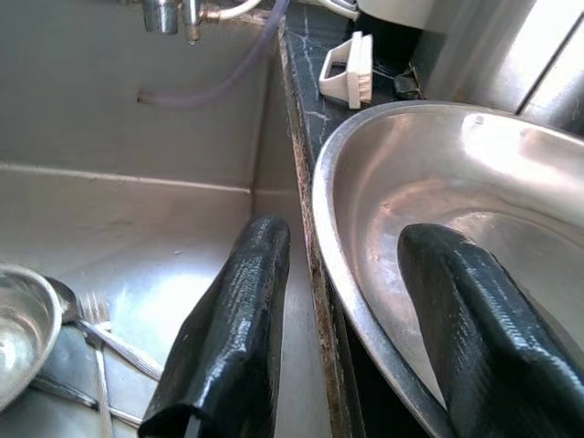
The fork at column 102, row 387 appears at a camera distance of 313 mm.
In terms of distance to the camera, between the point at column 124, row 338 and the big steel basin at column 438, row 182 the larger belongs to the point at column 124, row 338.
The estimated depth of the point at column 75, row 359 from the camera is 323 mm.
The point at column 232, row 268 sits 71 mm from the camera.
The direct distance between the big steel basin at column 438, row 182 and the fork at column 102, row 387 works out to 315 mm.
